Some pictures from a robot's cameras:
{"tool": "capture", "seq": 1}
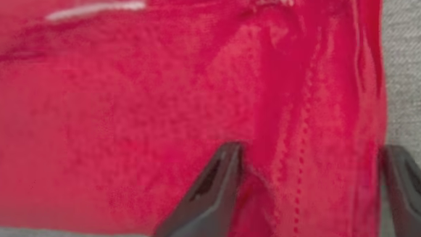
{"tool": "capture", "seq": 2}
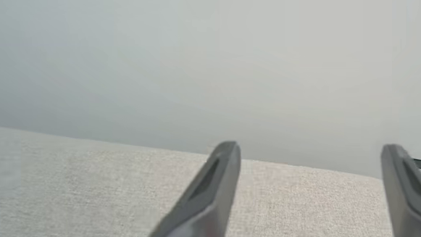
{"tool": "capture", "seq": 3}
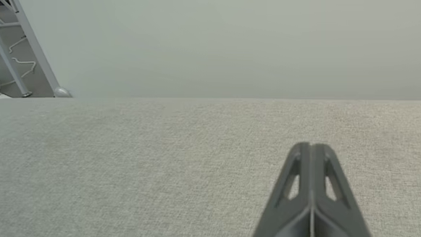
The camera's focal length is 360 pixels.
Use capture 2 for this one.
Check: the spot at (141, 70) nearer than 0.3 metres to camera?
Nope
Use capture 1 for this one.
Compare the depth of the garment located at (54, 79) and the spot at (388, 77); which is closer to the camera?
spot at (388, 77)
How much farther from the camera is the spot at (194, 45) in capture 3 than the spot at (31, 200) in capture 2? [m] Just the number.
0.335
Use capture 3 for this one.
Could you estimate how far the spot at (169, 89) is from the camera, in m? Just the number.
0.741
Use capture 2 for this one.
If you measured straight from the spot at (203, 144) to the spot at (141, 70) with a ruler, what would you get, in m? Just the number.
0.145
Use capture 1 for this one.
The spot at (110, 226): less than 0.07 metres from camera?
Nope
